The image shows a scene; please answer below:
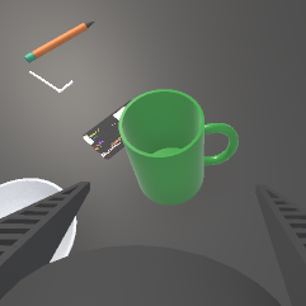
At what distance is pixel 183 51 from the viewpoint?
0.491 m

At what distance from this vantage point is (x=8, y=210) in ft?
1.224

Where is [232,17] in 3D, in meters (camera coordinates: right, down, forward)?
(0.140, -0.235, 0.523)

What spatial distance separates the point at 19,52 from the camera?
533 mm

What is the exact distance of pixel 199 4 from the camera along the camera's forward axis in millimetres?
552

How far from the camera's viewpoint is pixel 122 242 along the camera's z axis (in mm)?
343

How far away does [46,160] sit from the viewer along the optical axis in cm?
41.3

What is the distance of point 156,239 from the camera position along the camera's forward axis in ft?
1.110

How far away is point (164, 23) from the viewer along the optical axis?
533 millimetres

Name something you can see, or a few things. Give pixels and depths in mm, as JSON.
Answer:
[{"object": "mug", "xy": [169, 132], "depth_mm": 366}, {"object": "card", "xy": [107, 135], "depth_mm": 421}, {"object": "hex key", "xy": [50, 84], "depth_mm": 481}, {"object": "marker", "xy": [57, 42], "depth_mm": 522}]
